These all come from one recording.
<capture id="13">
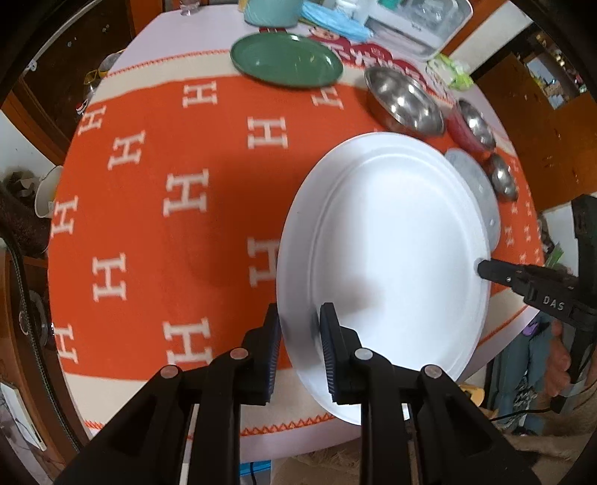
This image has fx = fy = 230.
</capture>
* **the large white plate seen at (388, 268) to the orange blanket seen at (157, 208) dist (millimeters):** 220
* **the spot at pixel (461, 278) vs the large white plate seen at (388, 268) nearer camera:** large white plate seen at (388, 268)
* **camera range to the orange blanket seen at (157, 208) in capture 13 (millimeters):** 199
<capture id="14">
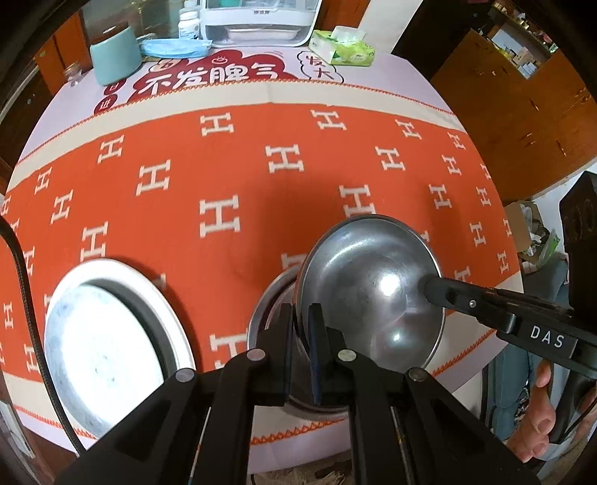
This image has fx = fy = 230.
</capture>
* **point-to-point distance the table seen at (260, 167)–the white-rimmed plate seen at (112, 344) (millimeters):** 274
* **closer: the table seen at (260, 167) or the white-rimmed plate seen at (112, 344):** white-rimmed plate
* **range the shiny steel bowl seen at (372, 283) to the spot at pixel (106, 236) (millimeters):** 297
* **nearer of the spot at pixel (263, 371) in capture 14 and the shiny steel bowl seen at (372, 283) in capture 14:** spot at pixel (263, 371) in capture 14
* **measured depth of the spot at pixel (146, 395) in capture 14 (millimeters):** 170
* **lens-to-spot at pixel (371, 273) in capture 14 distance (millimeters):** 152
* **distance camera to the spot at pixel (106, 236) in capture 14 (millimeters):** 210
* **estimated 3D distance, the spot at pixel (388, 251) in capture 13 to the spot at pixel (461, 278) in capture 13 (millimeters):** 106
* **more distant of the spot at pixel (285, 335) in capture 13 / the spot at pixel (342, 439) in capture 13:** spot at pixel (342, 439) in capture 13
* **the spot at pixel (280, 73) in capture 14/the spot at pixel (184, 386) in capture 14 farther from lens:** spot at pixel (280, 73) in capture 14
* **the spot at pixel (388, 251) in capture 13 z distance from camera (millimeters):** 156
